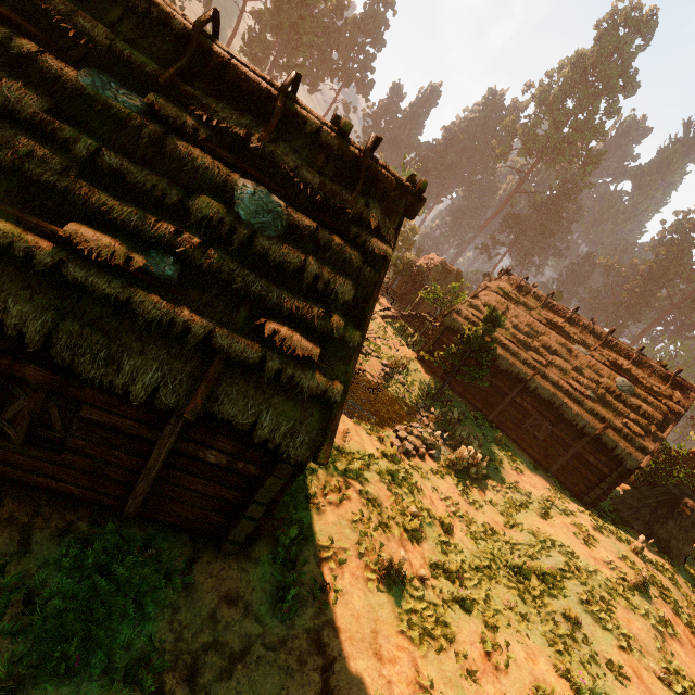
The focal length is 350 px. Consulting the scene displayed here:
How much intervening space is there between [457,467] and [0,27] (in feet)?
56.2

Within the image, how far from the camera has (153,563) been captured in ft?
19.9

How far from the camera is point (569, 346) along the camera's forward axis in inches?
801

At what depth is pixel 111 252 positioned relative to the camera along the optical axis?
4.79 meters

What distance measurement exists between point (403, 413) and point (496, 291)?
11194 mm

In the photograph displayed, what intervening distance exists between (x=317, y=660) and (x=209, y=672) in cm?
179

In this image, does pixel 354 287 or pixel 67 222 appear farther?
pixel 354 287

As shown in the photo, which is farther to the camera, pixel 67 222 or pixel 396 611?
pixel 396 611

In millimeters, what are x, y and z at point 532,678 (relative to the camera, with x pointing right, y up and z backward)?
(3880, -6929, -7281)

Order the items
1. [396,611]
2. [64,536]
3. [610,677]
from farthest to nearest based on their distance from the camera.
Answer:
[610,677] → [396,611] → [64,536]

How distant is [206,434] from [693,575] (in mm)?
25947

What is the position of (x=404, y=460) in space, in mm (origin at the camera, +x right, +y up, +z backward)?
(2251, -4480, -13719)

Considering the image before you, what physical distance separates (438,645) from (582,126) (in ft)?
256

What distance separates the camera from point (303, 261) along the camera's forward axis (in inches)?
253

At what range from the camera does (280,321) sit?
5852 mm

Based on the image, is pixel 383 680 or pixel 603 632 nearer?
pixel 383 680

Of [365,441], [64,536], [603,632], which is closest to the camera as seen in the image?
[64,536]

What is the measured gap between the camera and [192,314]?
16.9 ft

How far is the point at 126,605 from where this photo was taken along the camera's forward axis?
5.35m

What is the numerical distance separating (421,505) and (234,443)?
7.92 m

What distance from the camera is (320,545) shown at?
319 inches

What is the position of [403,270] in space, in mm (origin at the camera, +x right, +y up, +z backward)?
(6020, 8241, -37406)

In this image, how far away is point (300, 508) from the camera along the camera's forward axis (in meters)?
8.70
